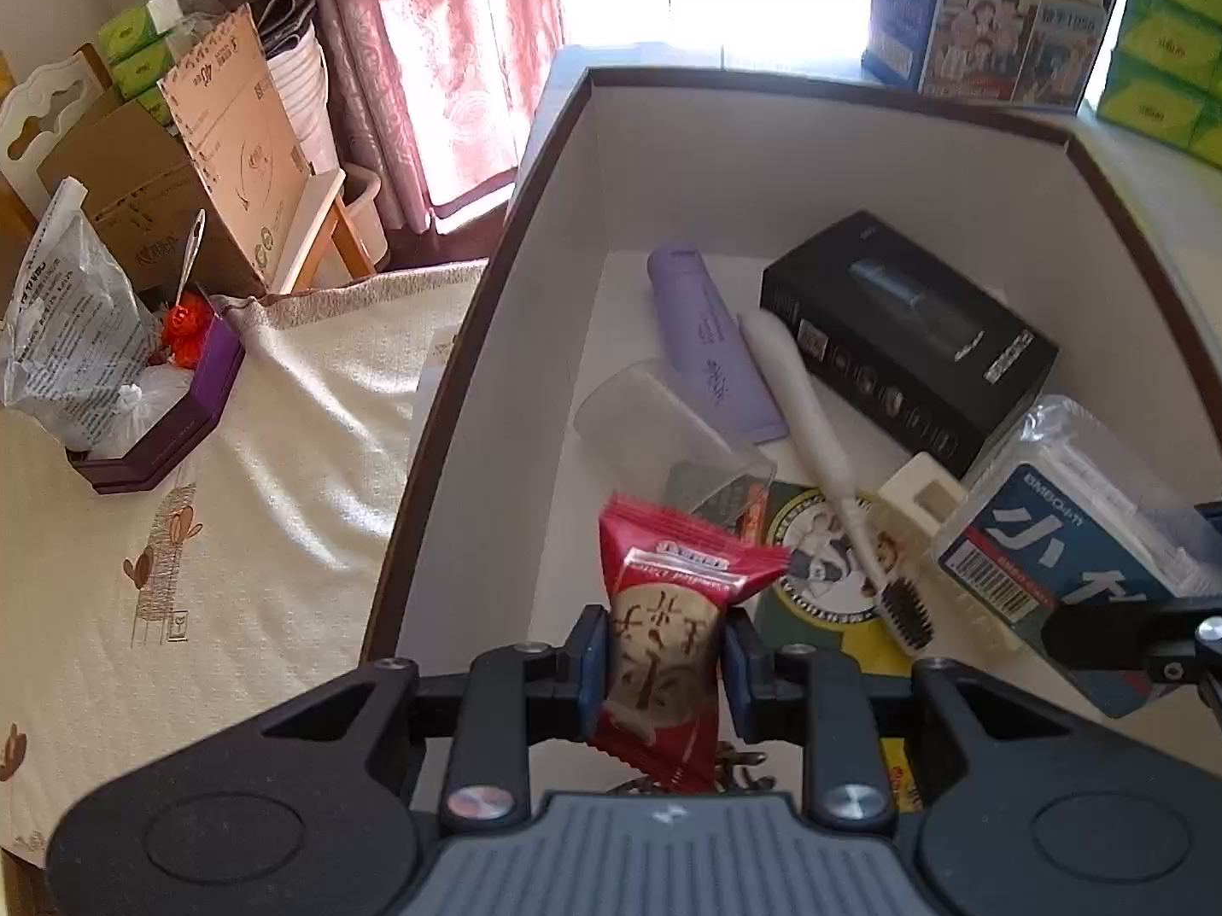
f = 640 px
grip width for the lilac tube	3.5 cm
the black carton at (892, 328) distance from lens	26.0 cm
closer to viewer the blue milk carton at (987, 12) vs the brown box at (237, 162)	the blue milk carton
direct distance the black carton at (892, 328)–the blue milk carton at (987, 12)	37.7 cm
